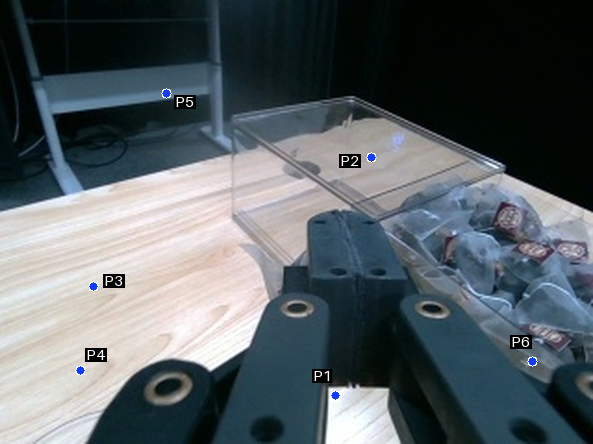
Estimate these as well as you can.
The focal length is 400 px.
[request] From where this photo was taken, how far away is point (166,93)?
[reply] From the viewpoint of this photo, point (166,93) is 69.2 inches away.
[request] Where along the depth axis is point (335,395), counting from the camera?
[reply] Measured from the camera, point (335,395) is 10.6 inches away.
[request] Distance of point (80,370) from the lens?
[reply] The camera is separated from point (80,370) by 10.5 inches.
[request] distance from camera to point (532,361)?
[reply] The camera sees point (532,361) at a depth of 7.8 inches.
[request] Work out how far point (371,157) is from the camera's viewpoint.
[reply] The distance from the camera to point (371,157) is 17.5 inches.
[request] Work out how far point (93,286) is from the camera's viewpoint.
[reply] Looking through the camera, point (93,286) is about 13.0 inches away.
